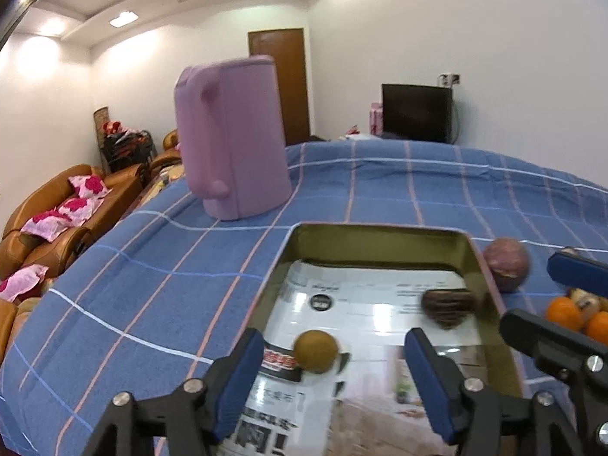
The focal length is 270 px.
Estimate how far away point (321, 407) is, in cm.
14.0
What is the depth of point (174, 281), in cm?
23.6
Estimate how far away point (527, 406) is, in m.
0.06
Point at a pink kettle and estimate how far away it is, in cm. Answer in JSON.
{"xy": [231, 138], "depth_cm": 27.8}
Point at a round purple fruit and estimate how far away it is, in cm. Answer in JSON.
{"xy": [507, 263], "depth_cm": 18.6}
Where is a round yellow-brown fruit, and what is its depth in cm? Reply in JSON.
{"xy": [316, 351], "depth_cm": 14.9}
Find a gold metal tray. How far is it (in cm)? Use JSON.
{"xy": [375, 229], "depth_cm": 21.6}
